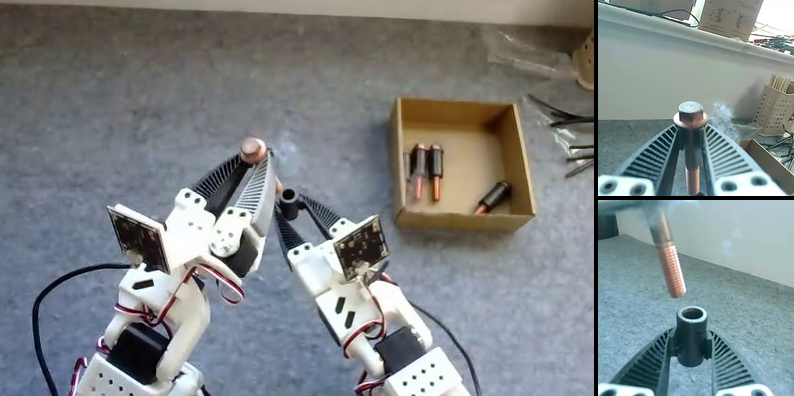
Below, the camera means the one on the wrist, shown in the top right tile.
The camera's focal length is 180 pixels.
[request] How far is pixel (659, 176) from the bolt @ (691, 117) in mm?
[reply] 41
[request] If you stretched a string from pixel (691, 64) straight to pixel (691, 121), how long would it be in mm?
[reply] 405
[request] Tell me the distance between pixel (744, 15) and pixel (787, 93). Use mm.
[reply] 285
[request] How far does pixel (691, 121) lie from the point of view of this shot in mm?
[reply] 115
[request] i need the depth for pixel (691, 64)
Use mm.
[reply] 506
